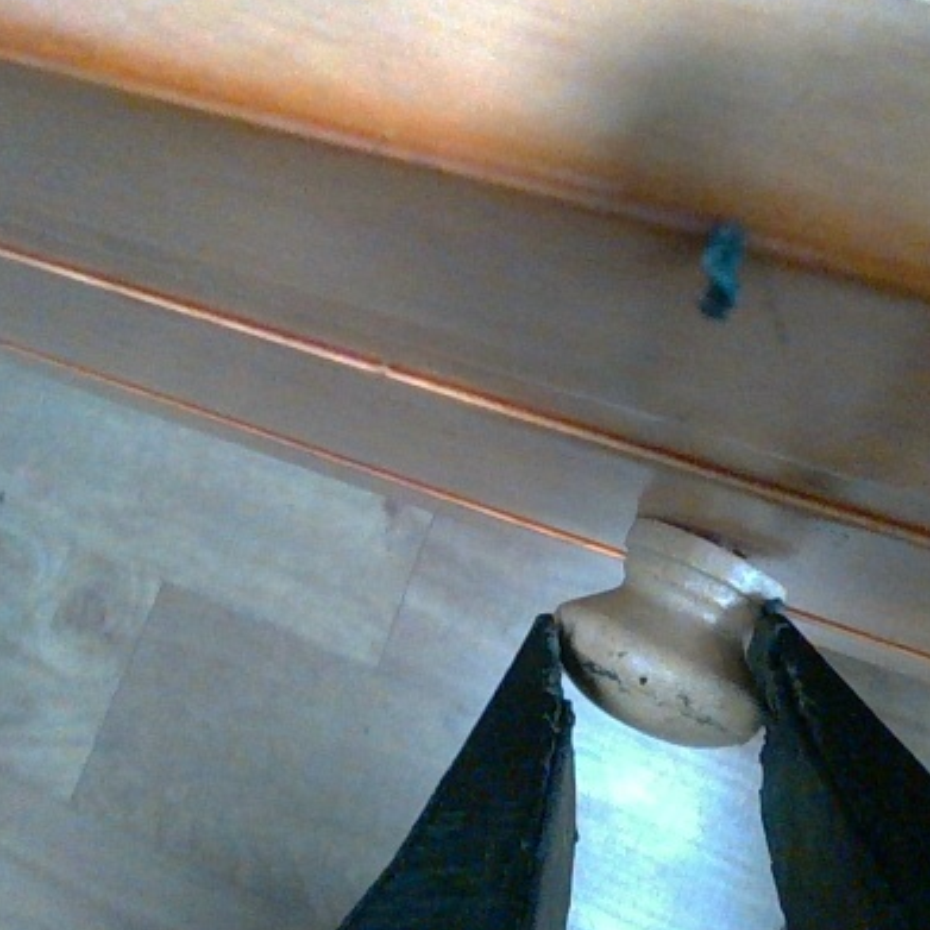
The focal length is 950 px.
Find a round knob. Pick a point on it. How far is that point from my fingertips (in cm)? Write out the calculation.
Where the fingertips would meet: at (636, 648), depth ≈ 10.0 cm
Round knob: at (667, 610), depth ≈ 9.1 cm
Ahead = object depth − fingertip depth = 9.1 − 10.0 = -0.9 cm
Right of the fingertips ≈ 0.2 cm
Down from the fingertips ≈ -0.6 cm
Distance = √(ahead² + right² + down²) = √((-0.9)² + 0.2² + (-0.6)²) = 1.1 cm
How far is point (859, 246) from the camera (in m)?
0.050
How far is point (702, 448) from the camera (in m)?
0.078
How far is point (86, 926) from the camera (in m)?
0.416
